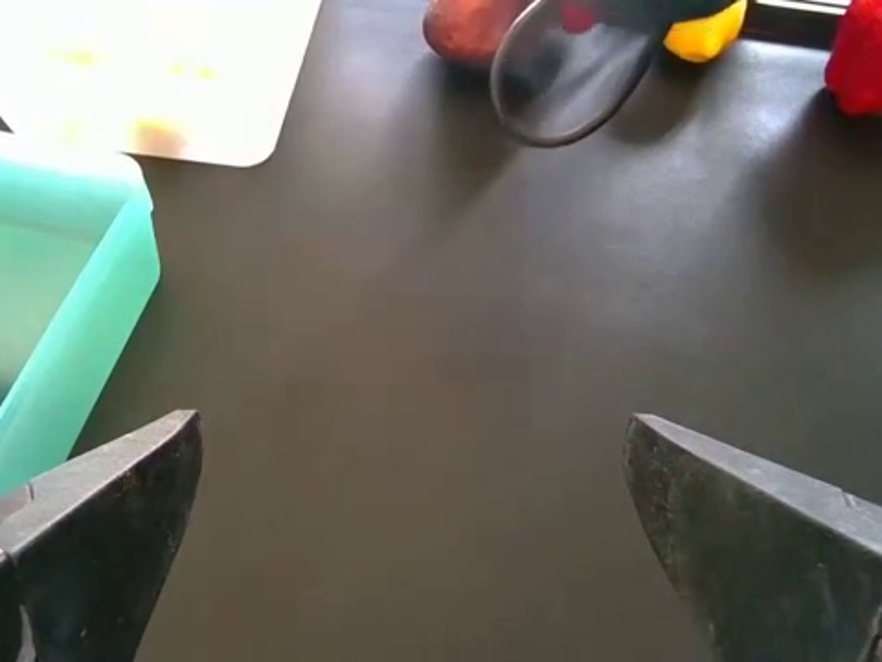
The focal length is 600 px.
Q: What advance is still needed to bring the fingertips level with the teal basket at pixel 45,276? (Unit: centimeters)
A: Something like 21.2 centimeters.
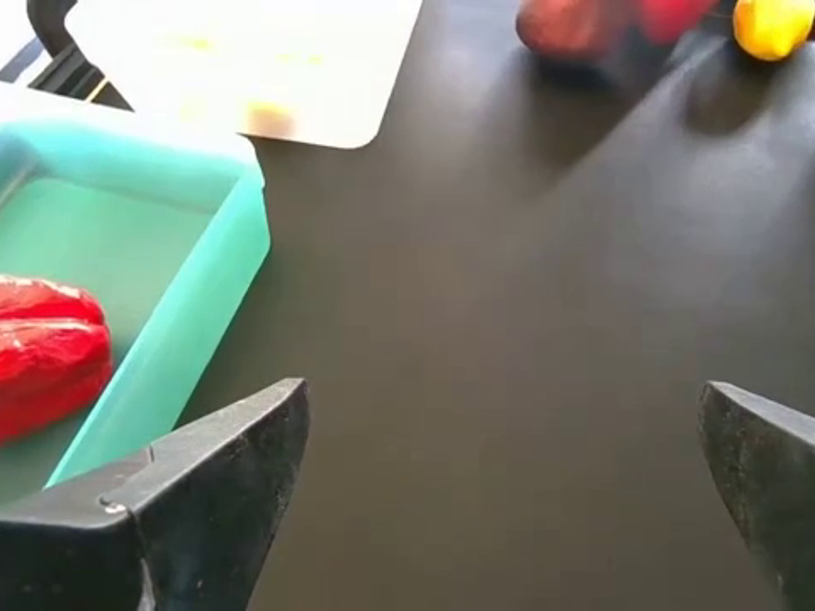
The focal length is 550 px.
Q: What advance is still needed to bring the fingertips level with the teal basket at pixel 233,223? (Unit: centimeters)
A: Something like 16.8 centimeters.
